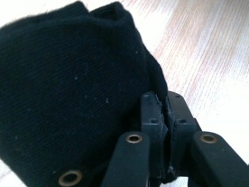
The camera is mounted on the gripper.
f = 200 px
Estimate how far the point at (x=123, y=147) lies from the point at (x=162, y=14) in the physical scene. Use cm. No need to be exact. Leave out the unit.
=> 11
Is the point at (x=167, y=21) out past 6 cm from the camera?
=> Yes
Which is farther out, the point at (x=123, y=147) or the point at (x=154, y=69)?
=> point at (x=154, y=69)
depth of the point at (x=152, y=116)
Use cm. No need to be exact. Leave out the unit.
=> 8
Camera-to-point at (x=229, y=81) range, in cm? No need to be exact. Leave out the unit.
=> 13
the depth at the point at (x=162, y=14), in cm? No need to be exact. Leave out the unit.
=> 14
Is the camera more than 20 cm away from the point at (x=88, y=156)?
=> No
